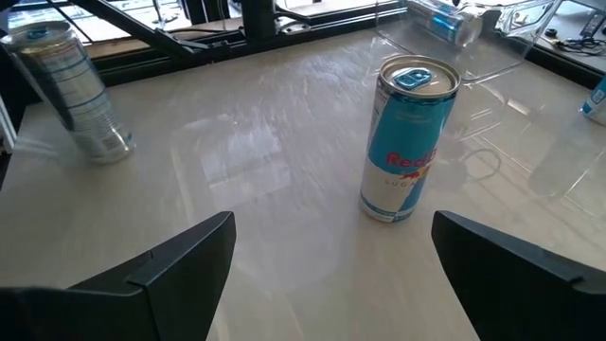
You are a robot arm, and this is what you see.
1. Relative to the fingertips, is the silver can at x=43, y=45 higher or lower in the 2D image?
Higher
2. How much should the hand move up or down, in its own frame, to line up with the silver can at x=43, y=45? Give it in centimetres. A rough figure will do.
Up: 6 centimetres
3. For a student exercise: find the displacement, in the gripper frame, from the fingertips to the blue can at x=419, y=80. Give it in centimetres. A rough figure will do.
Right: 6 centimetres, up: 4 centimetres and forward: 11 centimetres
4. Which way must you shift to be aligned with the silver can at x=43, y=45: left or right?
Left
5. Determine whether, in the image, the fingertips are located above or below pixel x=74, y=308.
Above
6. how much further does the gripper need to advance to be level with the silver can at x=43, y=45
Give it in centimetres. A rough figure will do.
17 centimetres
